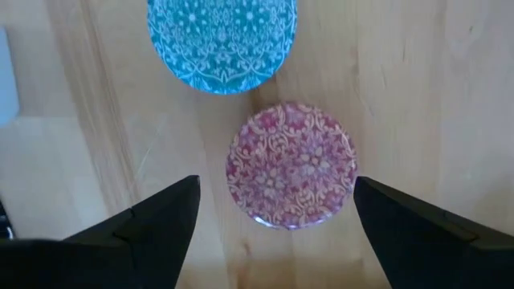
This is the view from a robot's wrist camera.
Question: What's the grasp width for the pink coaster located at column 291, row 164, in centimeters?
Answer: About 5.7cm.

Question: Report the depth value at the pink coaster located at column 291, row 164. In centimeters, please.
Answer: The depth is 11.6cm.

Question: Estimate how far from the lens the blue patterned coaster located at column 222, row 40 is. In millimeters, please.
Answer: Somewhere near 103mm.

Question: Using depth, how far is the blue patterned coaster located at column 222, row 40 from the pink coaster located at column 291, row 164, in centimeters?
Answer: Close to 5.9cm.

